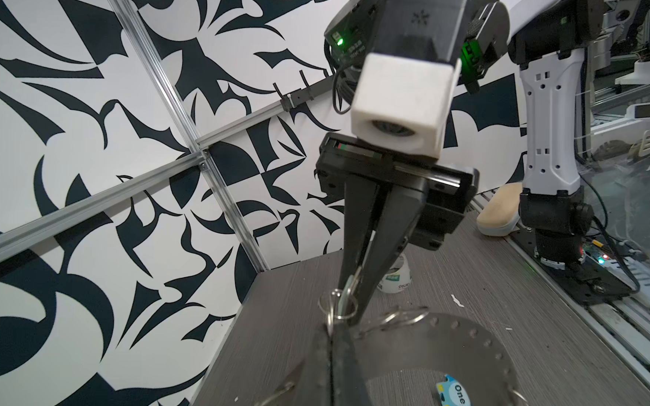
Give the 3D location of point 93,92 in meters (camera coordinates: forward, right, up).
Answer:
(0.535, -0.495, 0.220)

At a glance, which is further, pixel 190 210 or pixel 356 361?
pixel 190 210

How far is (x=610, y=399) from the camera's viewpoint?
0.945 ft

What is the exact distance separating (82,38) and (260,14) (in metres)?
0.393

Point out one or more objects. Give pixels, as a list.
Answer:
- keyring [417,318]

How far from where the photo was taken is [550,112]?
360mm

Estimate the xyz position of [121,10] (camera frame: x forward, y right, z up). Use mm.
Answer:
(642, -528, 465)

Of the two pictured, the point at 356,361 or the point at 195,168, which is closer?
the point at 356,361

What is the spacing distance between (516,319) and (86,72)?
0.941 meters

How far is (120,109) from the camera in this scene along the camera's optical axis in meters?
0.584

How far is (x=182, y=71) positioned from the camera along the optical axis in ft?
2.320

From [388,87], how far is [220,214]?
816 mm

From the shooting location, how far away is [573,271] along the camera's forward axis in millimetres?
420

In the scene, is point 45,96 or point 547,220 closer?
point 547,220

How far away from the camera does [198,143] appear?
2.488ft

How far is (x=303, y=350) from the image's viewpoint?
51.8 cm

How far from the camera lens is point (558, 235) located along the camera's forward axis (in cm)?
42.2

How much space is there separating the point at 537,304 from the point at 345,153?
46.3 centimetres
